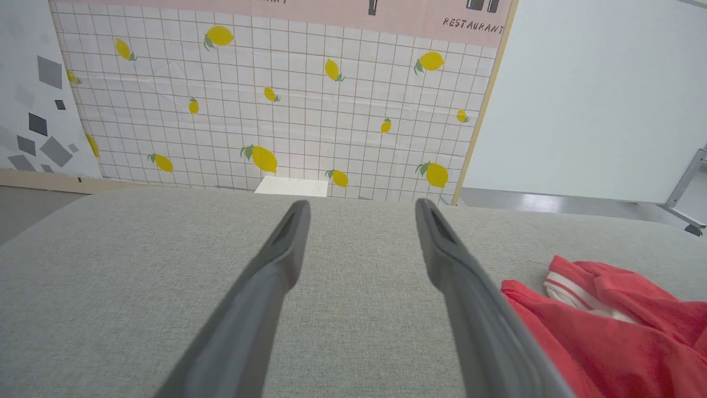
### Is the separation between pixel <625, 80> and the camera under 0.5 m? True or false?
False

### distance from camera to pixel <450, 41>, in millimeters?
Roughly 752 mm from the viewpoint.

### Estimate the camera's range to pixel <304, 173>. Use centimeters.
I'd estimate 93.7 cm.

